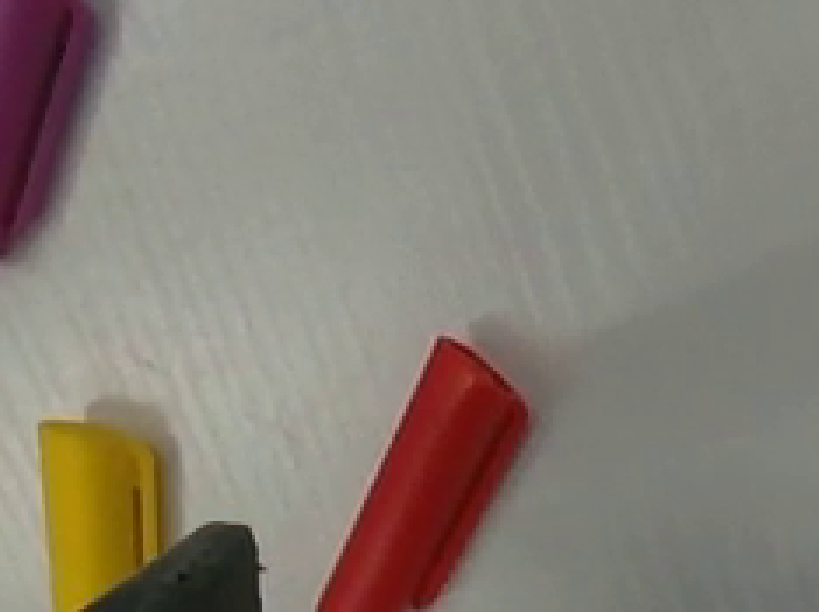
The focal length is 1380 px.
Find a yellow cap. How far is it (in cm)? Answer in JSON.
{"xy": [99, 473], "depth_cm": 18.0}
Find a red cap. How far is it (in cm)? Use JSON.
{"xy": [467, 424], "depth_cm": 17.0}
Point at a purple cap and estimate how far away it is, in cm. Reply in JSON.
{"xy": [29, 29], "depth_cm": 17.1}
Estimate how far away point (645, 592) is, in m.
0.179
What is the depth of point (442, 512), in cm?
17.4
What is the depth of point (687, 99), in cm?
16.7
